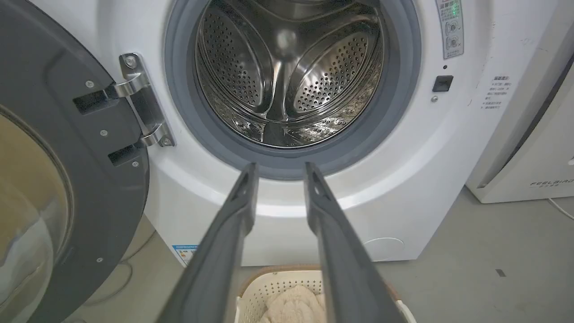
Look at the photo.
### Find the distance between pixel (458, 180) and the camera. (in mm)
381 mm

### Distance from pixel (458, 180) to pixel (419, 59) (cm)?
24.0 cm

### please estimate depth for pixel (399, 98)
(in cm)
30.8 cm

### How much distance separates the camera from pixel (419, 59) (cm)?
27.6 cm

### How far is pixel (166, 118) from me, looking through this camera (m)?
0.327 m

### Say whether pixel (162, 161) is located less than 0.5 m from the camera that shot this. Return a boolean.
true

